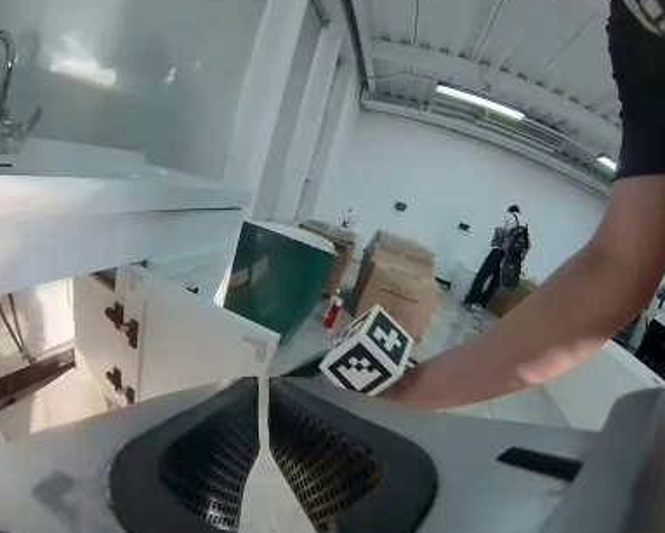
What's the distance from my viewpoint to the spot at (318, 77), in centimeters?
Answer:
220.2 centimeters.
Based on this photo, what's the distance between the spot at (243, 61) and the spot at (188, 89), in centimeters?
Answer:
53.2 centimeters.
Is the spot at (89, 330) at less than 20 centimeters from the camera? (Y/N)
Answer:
N.
